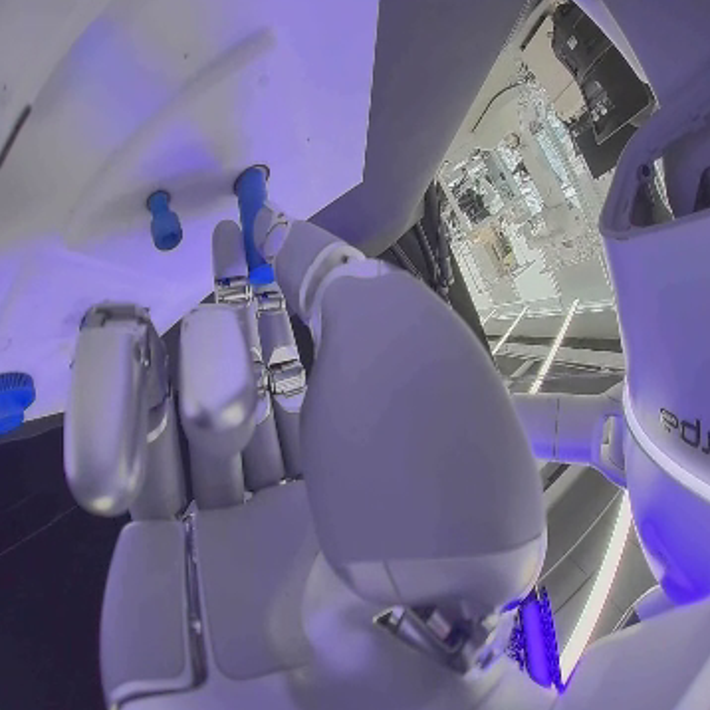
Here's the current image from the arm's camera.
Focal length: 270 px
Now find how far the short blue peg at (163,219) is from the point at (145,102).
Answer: I get 4.0 cm.
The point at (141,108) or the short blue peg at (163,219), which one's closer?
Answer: The point at (141,108) is closer.
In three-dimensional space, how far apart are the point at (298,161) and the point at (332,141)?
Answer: The distance is about 2.6 cm.
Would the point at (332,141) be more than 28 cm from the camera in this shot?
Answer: nope
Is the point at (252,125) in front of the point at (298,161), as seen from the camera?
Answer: yep
